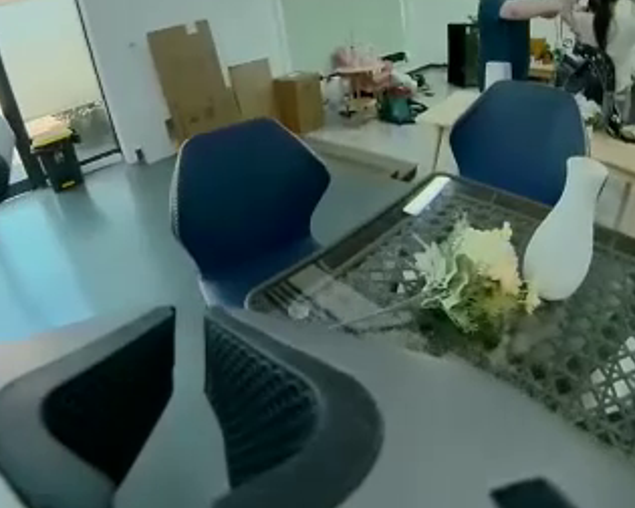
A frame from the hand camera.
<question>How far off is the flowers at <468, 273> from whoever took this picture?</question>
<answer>approximately 42.8 cm</answer>
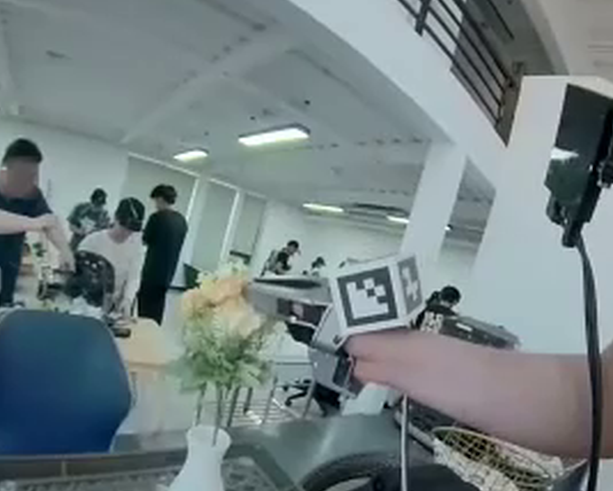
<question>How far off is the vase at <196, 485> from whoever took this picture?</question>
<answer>approximately 37.3 cm</answer>
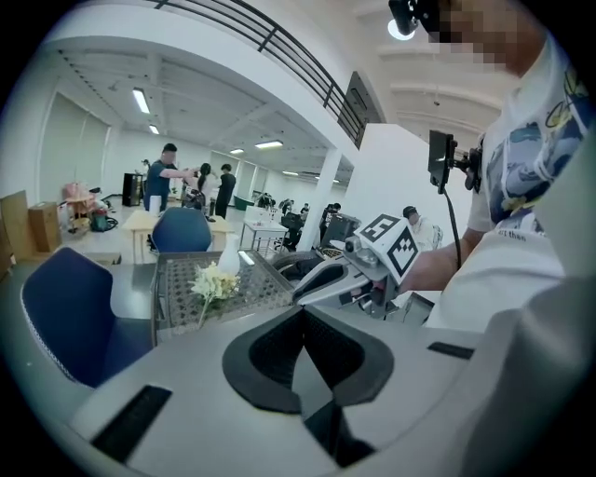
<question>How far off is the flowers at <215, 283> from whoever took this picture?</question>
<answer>approximately 46.1 cm</answer>
